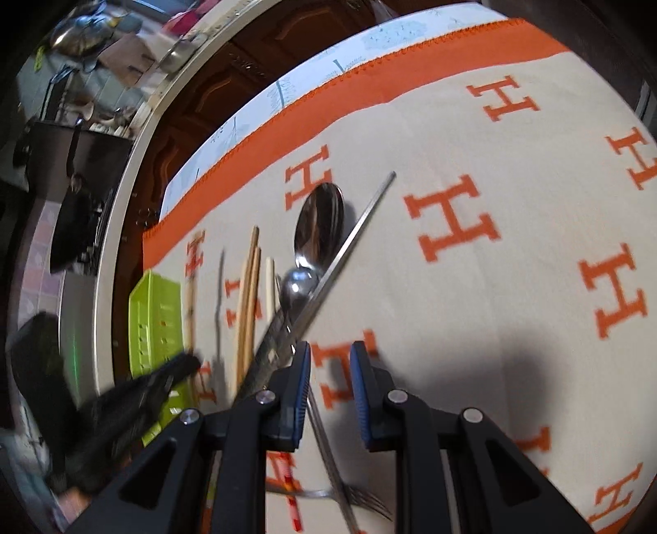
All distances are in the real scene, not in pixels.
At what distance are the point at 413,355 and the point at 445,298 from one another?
36 mm

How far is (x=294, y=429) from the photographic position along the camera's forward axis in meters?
0.067

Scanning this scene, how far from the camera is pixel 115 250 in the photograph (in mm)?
394

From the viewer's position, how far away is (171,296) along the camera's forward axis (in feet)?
0.879

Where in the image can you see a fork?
[366, 499]

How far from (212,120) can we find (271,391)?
91.5 cm

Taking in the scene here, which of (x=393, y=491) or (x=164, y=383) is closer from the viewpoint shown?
(x=393, y=491)

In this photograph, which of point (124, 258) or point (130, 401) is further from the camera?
point (124, 258)

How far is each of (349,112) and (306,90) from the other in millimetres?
103

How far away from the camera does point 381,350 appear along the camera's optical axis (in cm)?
13.9

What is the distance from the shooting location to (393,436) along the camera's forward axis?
6.7 centimetres

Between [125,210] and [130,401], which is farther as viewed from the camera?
[125,210]

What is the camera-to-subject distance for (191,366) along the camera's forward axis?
0.179m

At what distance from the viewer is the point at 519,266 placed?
105 mm

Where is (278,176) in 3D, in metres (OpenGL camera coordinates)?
(-0.048, 0.099, -0.214)

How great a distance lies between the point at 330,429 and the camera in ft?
0.478

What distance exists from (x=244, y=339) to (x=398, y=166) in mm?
177

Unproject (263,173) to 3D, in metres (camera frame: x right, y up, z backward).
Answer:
(-0.066, 0.109, -0.227)
